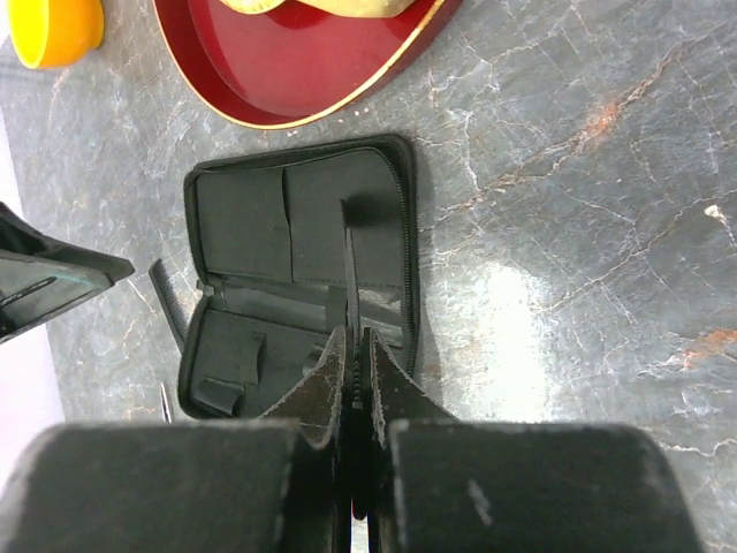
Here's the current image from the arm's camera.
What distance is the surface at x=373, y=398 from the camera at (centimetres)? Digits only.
8.9

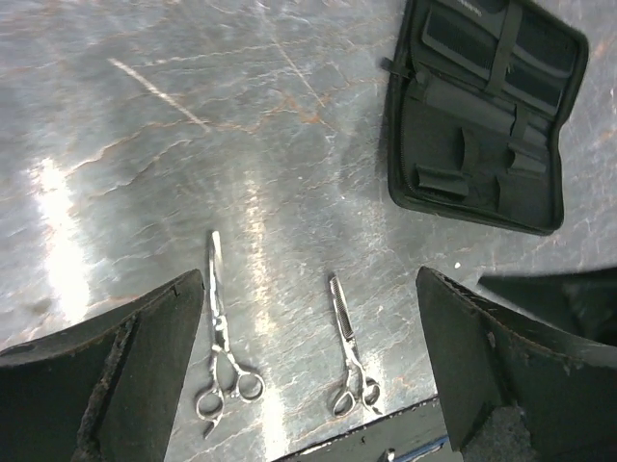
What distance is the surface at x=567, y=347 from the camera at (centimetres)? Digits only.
7.4

